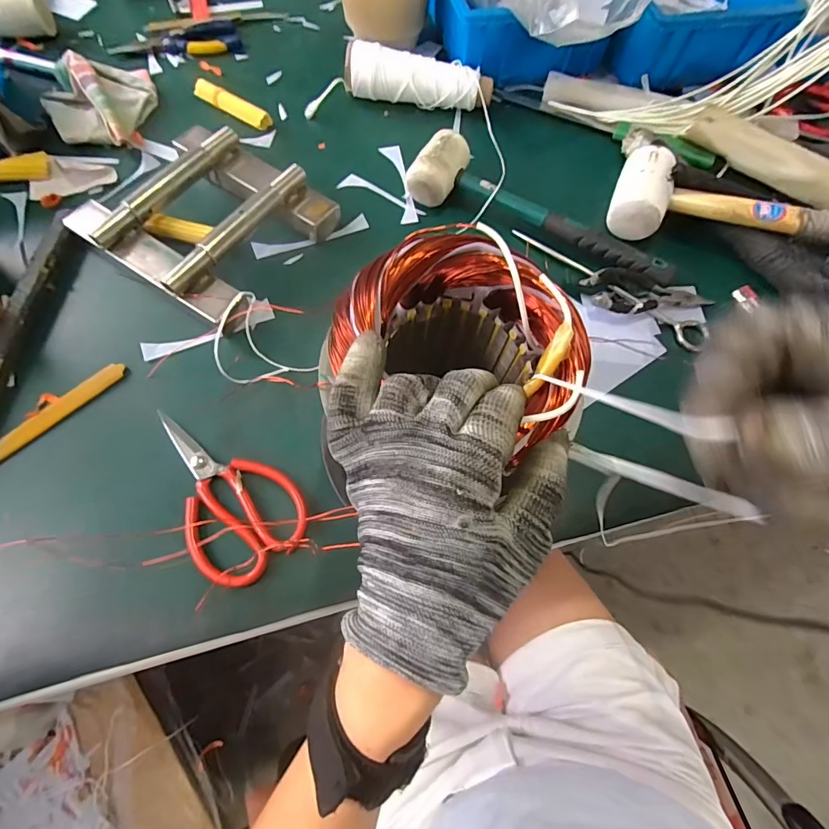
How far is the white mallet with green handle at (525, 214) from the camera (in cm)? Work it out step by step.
Opposite edges: (430, 140), (664, 286)
Real span ≈ 28.4 cm
Apparent span = √((664 - 430)² + (286 - 140)²) = 276 px
Focal length ≈ 450 px
Depth = focal length · real span / apparent span = 450 · 28.4 / 276 = 46.3 cm
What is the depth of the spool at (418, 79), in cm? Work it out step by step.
Opposite edges: (344, 66), (491, 97)
Real span ≈ 17.8 cm
Apparent span = √((491 - 344)² + (97 - 66)²) = 150 px
Depth = focal length · real span / apparent span = 450 · 17.8 / 150 = 53.4 cm
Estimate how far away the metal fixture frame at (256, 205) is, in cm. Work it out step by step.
Opposite edges: (63, 222), (339, 208)
Real span ≈ 27.4 cm
Apparent span = √((339 - 63)² + (222 - 208)²) = 276 px
Depth = focal length · real span / apparent span = 450 · 27.4 / 276 = 44.7 cm
